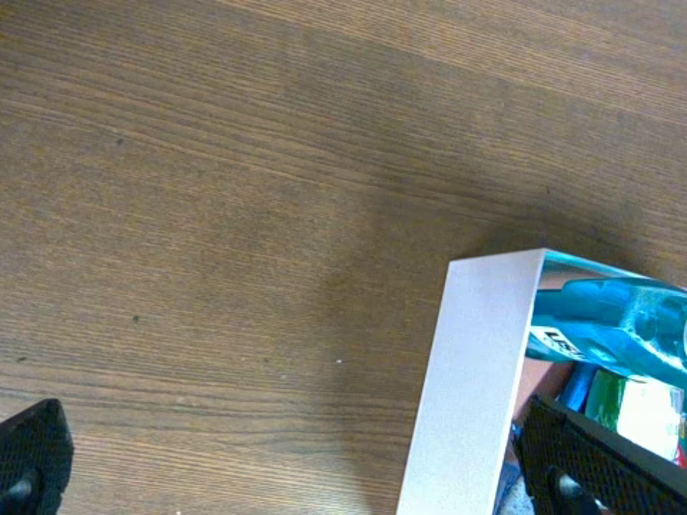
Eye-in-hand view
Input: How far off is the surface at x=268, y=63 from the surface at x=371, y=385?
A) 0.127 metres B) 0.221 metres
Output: B
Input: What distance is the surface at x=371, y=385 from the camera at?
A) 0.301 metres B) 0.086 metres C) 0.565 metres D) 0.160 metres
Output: A
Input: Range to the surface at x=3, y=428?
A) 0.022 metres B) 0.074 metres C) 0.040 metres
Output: B
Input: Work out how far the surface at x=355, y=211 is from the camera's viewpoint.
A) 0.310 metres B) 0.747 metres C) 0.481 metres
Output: A
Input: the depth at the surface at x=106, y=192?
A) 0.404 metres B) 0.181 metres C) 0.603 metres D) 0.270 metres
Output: D
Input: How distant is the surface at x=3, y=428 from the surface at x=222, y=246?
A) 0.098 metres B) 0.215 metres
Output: B
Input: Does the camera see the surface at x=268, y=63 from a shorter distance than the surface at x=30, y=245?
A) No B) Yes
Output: A
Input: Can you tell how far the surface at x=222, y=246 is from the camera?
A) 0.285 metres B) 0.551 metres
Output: A
